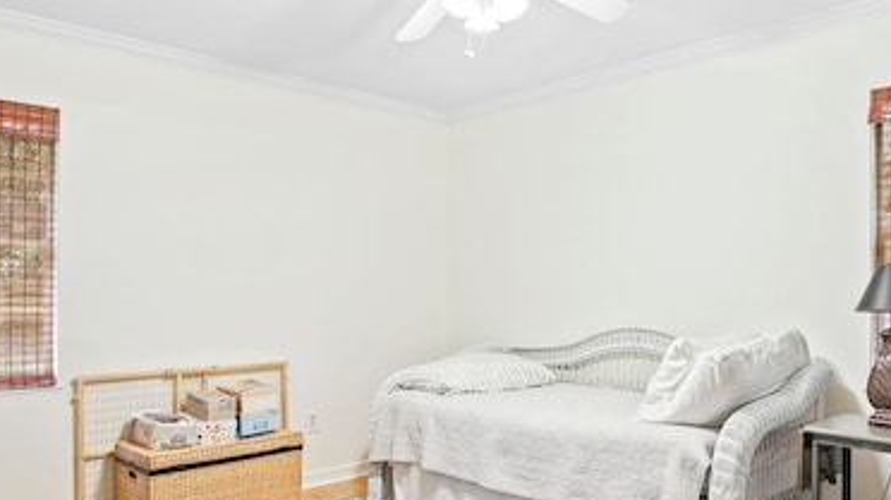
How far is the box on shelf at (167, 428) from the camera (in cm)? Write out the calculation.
Edge pixels: (124, 433), (201, 433)
Real size ≈ 37.0 cm
Size in pixels = 201 − 124 = 77 px
Focal length ≈ 750 px
Distance = focal length × real size / size in pixels = 750 × 37.0 / 77 = 360.4 cm
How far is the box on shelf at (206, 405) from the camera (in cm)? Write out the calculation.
Edge pixels: (182, 405), (236, 405)
Real size ≈ 27.4 cm
Size in pixels = 236 − 182 = 54 px
Distance = focal length × real size / size in pixels = 750 × 27.4 / 54 = 380.6 cm
